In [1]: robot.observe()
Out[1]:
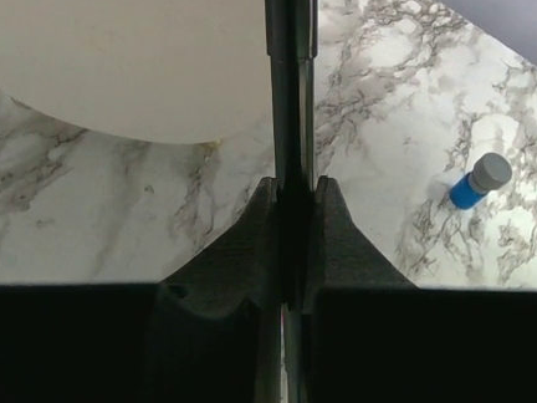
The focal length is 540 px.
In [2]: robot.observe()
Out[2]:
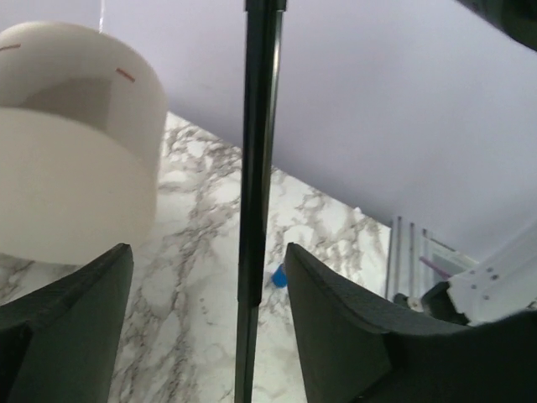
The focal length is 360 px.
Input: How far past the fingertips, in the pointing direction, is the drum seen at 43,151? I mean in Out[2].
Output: 7 inches.
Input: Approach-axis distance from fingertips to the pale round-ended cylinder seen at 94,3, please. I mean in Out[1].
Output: 7 inches.
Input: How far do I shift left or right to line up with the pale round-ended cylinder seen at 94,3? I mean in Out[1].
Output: 5 inches left.
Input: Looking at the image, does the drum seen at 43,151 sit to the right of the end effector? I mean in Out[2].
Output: No.
